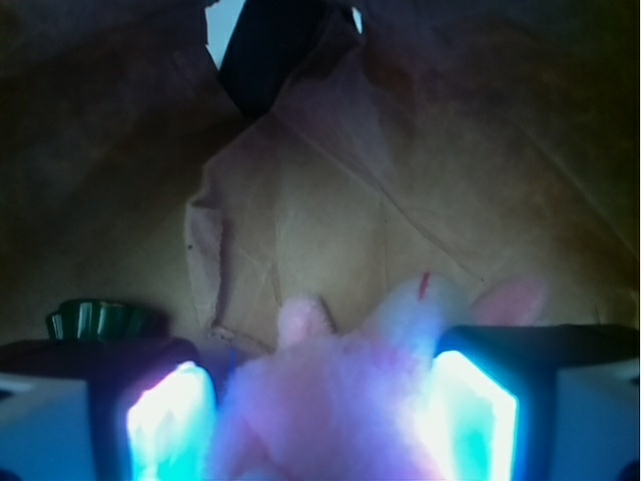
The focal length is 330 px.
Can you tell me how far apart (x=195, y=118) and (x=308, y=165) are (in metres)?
0.032

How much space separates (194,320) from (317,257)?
0.112 feet

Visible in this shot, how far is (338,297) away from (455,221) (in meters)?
0.036

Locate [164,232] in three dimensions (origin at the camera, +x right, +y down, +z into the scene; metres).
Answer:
(-0.036, -0.003, 0.084)

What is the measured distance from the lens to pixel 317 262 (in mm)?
82

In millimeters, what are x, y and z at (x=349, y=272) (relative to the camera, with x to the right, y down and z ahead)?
(11, 7, 83)

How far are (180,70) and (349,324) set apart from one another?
0.249 feet

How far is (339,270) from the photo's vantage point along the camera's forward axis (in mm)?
82

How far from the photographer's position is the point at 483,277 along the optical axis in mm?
85

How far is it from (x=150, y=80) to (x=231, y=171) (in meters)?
0.030

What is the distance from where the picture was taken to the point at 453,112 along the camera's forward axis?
0.246 ft

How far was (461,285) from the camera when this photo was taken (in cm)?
8.5

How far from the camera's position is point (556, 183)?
0.238 ft

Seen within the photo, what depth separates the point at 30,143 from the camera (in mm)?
72

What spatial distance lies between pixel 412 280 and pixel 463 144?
35 mm

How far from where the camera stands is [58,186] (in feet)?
0.251

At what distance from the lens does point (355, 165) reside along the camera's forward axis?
0.277ft

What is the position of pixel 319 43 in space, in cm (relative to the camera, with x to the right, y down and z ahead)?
(0.4, -4.6, 7.3)
